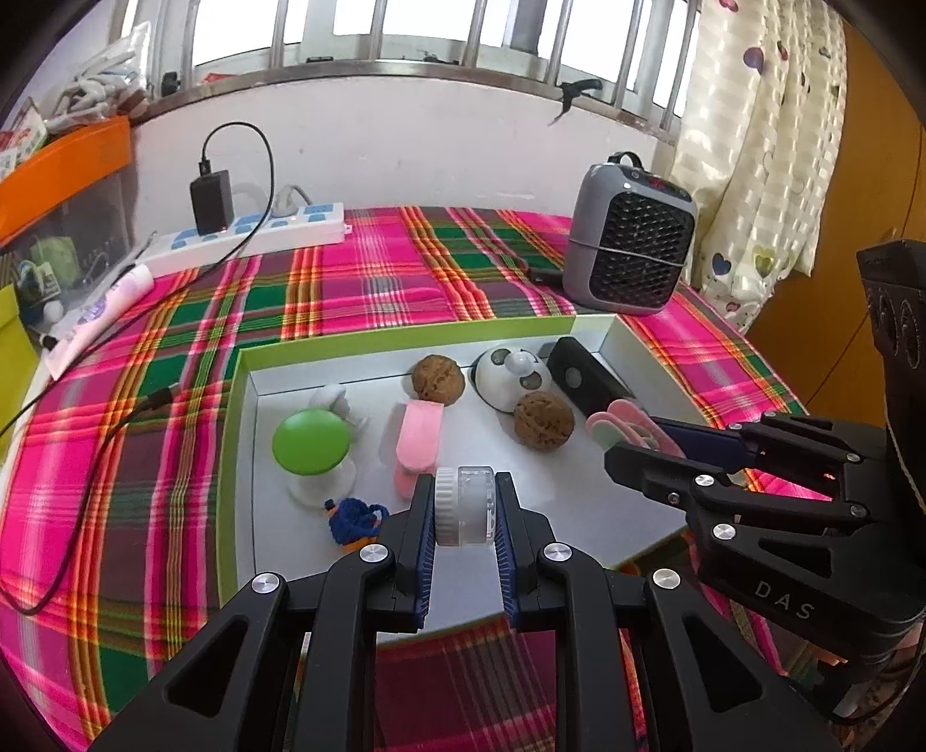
Q: Which half of a non-mirrored copy of this photo contains the white power strip, right or left?
1: left 2: right
A: 1: left
Q: Looking at a transparency of this image from its reverse side, is the white power strip to the left or right?
1: right 2: left
A: 1: right
Q: With a dark bar growing down from the image's top, would the white power strip stay uncovered longer than the pink clip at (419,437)?
1: yes 2: no
A: 2: no
